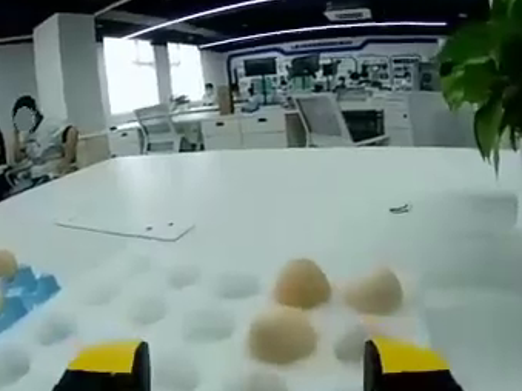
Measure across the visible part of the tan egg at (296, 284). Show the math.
True size ≈ 3.7 cm
Edges: (276, 284), (328, 284)
Size in the image = 328 - 276 = 52 px
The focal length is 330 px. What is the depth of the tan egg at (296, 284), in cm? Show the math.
Depth = focal length * true size / size in the image = 330 * 3.7 / 52 = 23.5 cm
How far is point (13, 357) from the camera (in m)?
0.160
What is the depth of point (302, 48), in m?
5.534
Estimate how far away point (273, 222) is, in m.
0.438
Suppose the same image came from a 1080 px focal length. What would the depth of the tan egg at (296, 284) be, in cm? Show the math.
Depth = focal length * true size / size in the image = 1080 * 3.7 / 52 = 76.8 cm
